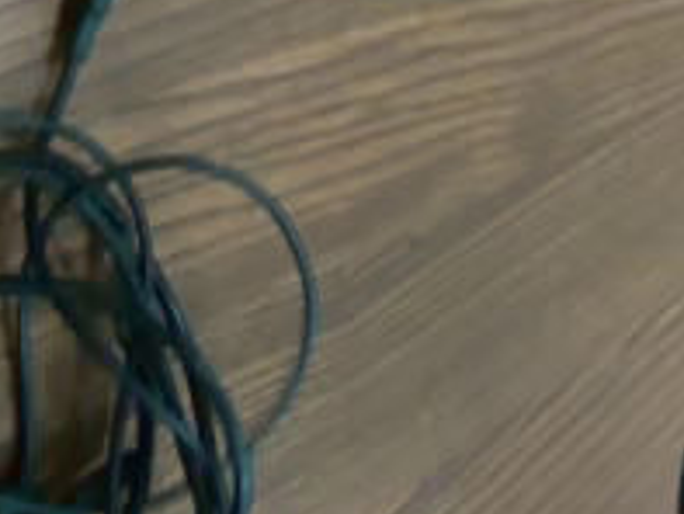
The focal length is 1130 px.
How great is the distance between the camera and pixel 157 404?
311 mm

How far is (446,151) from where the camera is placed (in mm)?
415

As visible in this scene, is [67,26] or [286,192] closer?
[67,26]

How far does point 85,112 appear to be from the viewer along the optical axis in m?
0.30

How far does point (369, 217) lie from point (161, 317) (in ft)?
0.33

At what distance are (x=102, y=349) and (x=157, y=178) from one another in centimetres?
5.2

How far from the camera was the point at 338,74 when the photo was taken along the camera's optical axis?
37.3 cm

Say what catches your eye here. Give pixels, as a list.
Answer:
- cables (140, 394)

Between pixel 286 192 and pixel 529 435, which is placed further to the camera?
pixel 529 435

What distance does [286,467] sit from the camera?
14.33 inches

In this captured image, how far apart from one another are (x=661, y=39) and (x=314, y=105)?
22.1 cm

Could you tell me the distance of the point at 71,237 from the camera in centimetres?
30.1

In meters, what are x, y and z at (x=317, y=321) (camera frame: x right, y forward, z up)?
(-0.009, 0.371, -0.021)

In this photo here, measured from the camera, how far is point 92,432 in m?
0.31

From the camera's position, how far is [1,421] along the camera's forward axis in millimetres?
288

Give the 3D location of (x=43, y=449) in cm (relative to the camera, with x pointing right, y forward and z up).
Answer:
(-8.1, 29.7, -5.2)

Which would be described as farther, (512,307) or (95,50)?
(512,307)
